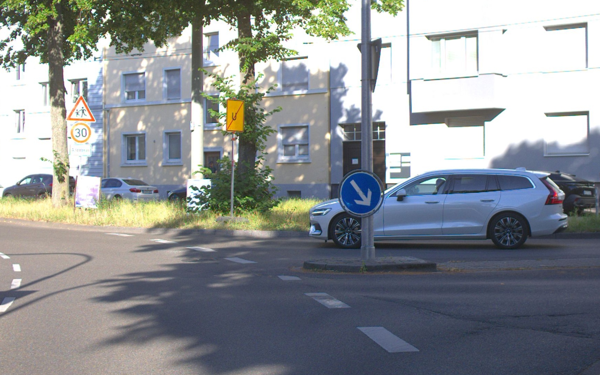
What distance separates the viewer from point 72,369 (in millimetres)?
8974

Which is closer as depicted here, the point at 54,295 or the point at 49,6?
the point at 54,295

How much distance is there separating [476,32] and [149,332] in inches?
1363

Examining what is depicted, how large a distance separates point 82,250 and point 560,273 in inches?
394

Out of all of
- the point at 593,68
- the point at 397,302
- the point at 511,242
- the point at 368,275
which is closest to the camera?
the point at 397,302

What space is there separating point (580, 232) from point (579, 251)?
11.5 feet

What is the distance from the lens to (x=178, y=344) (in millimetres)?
10003

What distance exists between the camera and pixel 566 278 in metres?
15.4

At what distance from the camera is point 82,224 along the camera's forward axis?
102ft

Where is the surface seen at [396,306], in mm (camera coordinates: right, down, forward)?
(1038, 1262, 12610)

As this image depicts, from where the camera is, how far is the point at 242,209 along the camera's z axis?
28905 millimetres

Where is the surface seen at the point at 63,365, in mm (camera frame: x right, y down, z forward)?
(-1825, 1365, 9106)

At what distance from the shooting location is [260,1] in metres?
30.1

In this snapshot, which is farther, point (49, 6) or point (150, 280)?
point (49, 6)

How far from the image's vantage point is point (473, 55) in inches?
1729

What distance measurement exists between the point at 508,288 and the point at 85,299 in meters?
5.04

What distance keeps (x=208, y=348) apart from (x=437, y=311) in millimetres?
3314

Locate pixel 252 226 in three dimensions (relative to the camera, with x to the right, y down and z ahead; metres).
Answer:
(-1.07, 0.87, 26.54)

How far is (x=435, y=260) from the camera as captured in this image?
1852cm

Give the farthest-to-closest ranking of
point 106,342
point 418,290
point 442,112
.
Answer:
point 442,112, point 418,290, point 106,342

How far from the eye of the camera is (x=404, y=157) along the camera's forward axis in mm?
46689

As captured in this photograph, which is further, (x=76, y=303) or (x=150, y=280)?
(x=150, y=280)

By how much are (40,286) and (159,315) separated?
387 centimetres
